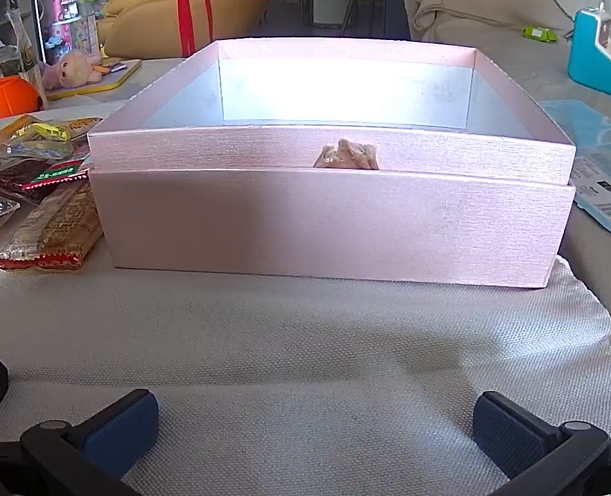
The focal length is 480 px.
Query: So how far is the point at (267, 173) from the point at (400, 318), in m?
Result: It comes to 0.075 meters.
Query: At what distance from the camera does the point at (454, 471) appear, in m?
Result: 0.127 meters.
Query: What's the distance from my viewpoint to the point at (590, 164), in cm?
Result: Roughly 51.8 centimeters.
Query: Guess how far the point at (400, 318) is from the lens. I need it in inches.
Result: Around 7.1 inches.
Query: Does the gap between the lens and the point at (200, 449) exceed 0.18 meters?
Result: no
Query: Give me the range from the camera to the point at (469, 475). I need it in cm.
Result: Around 12.6 centimeters.
